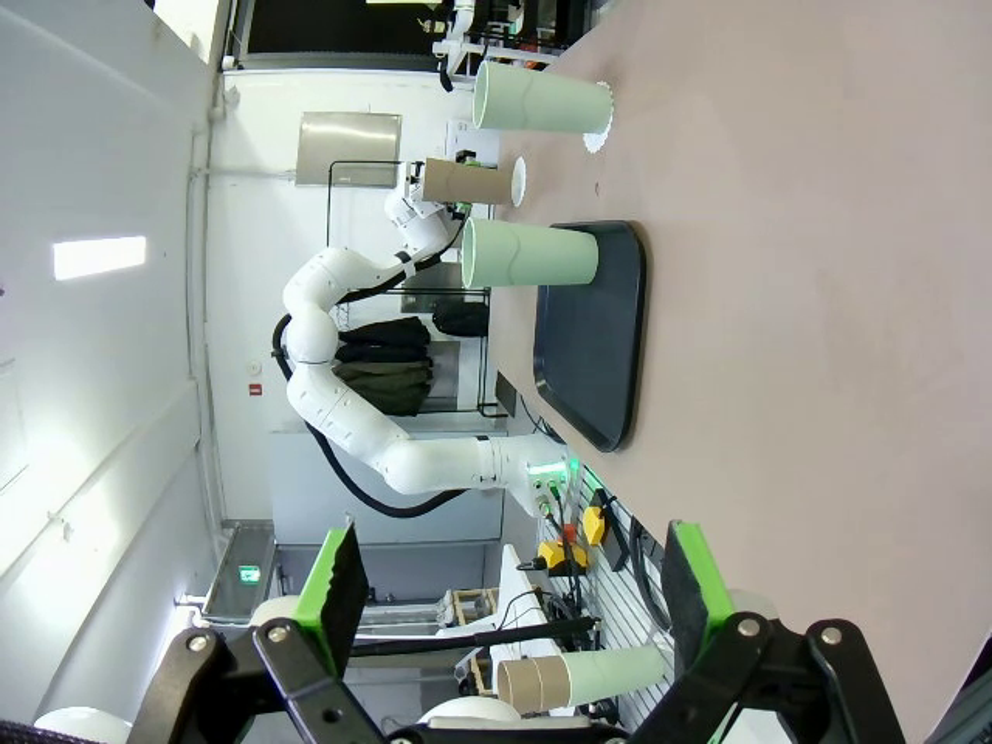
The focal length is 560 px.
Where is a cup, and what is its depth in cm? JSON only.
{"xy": [504, 254], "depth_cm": 63.4}
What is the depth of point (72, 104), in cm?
170.0
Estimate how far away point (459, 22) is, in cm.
266.7
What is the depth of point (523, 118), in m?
0.60
